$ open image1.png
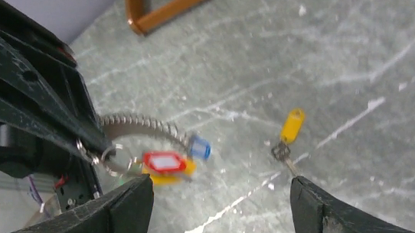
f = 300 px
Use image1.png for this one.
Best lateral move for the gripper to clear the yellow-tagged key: left.
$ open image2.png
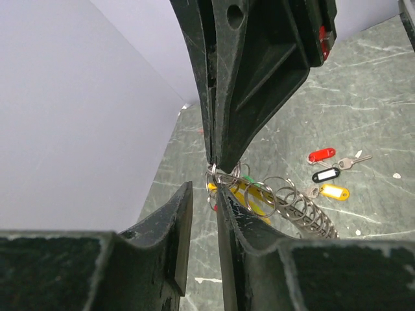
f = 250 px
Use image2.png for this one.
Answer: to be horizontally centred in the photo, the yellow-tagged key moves left.
